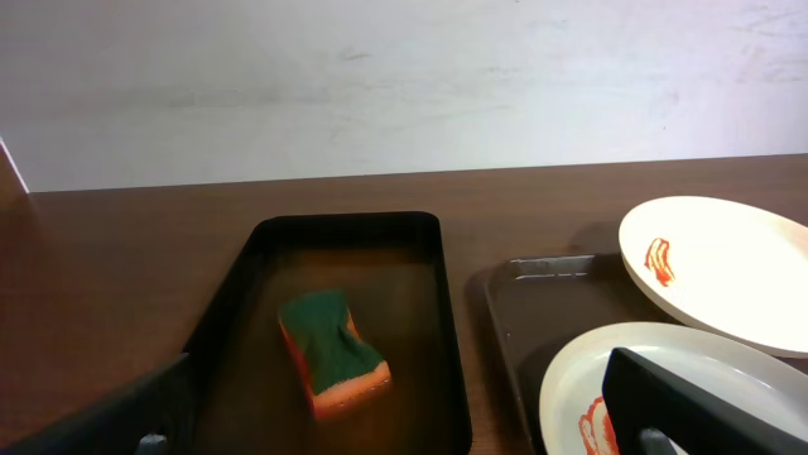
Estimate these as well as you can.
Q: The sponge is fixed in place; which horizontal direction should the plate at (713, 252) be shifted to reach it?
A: Left
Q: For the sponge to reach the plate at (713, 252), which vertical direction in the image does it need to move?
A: Up
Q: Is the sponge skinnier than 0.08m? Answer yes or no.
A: Yes
